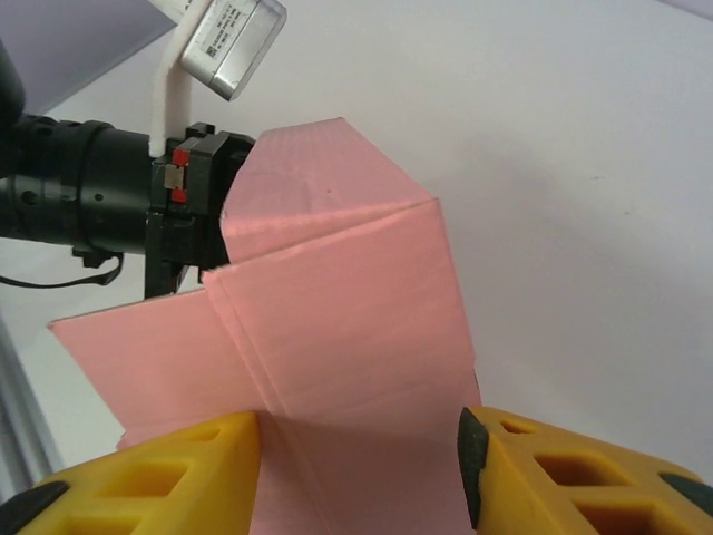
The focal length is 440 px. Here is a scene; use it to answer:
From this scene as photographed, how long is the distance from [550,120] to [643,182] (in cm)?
9.7

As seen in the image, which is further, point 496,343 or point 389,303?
point 496,343

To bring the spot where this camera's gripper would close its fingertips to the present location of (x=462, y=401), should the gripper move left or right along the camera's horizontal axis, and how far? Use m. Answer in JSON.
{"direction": "right", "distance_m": 0.022}

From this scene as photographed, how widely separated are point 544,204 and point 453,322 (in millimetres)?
315

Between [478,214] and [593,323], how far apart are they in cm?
12.3

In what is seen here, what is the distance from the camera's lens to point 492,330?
1.064ft

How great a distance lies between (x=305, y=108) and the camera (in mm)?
458

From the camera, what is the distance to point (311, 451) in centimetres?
9.4

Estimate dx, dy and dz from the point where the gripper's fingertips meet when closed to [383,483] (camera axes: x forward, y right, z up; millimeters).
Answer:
(7, 5, -15)

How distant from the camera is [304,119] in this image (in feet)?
1.477

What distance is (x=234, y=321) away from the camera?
80 mm

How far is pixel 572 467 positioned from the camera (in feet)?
0.237

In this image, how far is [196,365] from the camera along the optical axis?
0.284 feet

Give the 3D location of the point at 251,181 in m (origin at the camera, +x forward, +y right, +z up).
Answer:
(0.102, -0.025, 0.020)

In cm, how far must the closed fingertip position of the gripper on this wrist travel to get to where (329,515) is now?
2.8

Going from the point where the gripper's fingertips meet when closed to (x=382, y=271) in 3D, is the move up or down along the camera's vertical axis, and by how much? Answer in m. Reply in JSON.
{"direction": "up", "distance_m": 0.035}

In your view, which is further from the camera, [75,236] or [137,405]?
[75,236]

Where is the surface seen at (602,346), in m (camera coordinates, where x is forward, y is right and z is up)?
(0.307, 0.173, -0.056)

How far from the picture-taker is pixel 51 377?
368 mm

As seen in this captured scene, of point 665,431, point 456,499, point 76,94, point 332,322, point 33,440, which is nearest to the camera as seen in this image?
point 332,322

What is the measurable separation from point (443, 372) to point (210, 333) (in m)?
0.048

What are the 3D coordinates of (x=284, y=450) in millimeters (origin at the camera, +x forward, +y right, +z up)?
(94, -16, -40)

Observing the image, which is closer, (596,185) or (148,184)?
(148,184)

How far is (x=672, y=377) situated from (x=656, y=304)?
0.052 m

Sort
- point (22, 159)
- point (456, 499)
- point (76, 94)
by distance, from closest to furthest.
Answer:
point (456, 499)
point (22, 159)
point (76, 94)

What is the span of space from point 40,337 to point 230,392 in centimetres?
39.8

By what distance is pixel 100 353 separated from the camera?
0.283 ft
